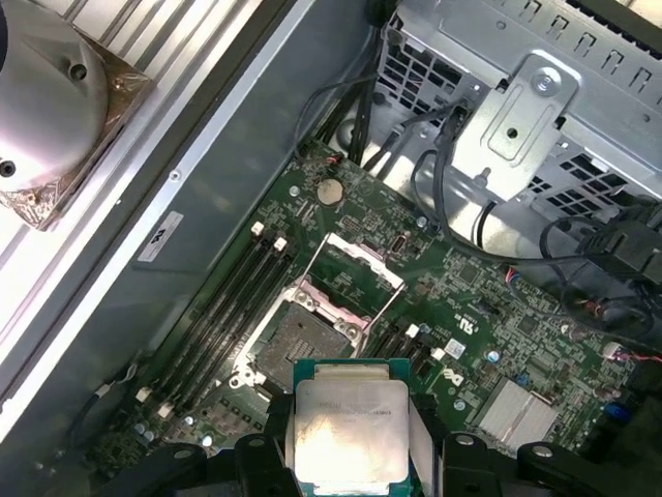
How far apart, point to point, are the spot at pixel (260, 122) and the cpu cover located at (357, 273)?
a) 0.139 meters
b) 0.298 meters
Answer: a)
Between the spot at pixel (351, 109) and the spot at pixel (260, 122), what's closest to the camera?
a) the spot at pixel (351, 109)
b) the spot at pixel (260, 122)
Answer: b)
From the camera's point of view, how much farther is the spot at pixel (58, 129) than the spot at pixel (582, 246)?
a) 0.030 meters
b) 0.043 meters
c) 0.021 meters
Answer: b)
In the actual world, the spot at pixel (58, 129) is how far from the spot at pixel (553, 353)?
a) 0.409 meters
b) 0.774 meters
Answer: a)
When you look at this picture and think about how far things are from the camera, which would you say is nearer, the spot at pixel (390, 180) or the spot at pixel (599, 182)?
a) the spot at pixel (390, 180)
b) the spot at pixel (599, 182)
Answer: b)
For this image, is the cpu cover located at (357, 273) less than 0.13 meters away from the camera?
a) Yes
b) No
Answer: b)
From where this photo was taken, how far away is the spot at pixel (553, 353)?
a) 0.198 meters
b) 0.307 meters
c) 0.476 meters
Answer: b)
